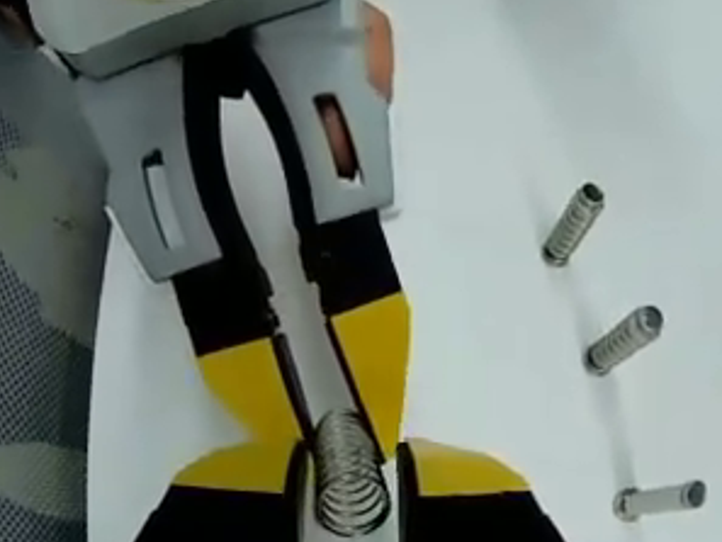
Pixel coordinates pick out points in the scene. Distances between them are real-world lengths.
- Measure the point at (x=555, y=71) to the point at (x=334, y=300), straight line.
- 29 cm.
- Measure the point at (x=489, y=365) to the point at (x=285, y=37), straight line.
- 18 cm.
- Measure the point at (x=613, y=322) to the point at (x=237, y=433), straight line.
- 20 cm.
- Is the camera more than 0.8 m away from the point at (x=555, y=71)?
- No.
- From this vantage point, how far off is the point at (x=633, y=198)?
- 29 cm.
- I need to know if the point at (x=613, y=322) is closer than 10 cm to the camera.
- No.
